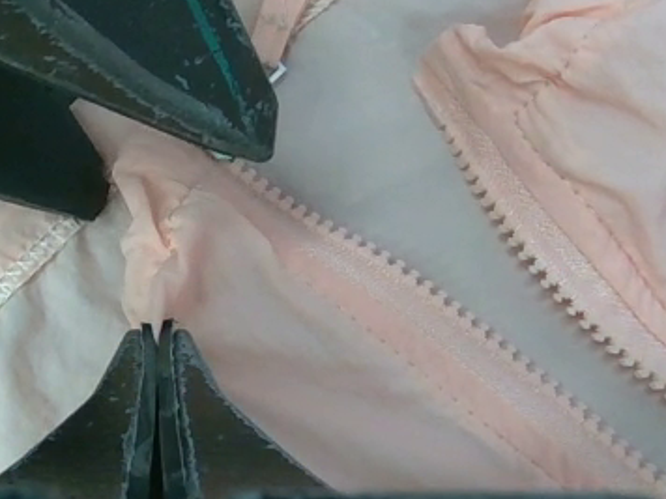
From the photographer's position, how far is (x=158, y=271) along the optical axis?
16.8cm

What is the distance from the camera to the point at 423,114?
18.6cm

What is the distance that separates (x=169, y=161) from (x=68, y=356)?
0.158 feet

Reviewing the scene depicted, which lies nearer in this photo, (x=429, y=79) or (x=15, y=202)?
(x=15, y=202)

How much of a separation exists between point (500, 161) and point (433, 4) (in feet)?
0.136

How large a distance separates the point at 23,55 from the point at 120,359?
48mm

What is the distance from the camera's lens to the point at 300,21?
0.187 meters

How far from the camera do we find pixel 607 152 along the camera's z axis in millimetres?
164

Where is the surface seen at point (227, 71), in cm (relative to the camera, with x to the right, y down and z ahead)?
(-1.7, -2.8, 12.8)

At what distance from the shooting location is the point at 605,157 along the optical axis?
0.164 metres

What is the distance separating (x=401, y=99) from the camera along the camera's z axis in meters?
0.186

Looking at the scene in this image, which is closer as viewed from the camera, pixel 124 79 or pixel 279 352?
pixel 124 79

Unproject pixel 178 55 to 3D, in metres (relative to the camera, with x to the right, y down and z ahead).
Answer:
(-0.023, -0.029, 0.119)

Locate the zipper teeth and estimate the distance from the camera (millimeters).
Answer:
(573, 303), 175 millimeters

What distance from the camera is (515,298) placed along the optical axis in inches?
6.94

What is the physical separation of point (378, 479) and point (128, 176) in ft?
0.270

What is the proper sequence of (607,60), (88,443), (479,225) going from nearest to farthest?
(88,443) → (607,60) → (479,225)

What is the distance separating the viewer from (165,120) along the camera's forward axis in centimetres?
12.2
